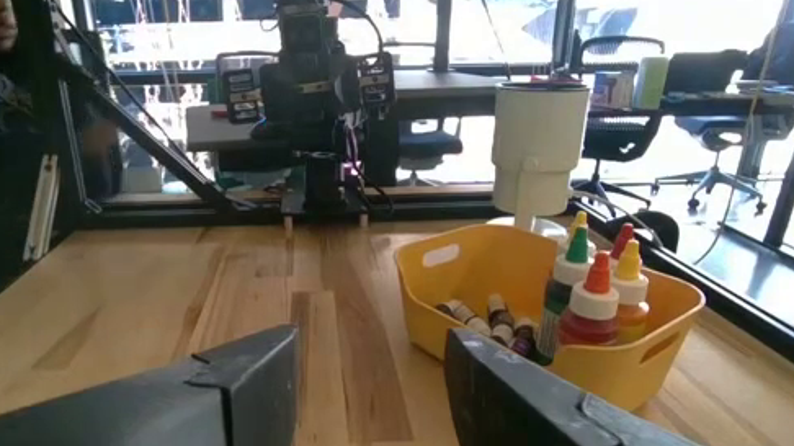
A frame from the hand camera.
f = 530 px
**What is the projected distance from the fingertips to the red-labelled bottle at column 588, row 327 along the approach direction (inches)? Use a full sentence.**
Ignoring sideways offset, the red-labelled bottle at column 588, row 327 is ahead of the fingertips along the gripper's pointing direction by 7.7 inches.

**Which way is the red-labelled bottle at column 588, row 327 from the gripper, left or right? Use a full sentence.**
To reach the red-labelled bottle at column 588, row 327, the hand has to go right.

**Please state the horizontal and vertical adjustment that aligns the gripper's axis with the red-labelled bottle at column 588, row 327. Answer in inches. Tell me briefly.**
The gripper should go 5.9 inches right and 3.9 inches down.

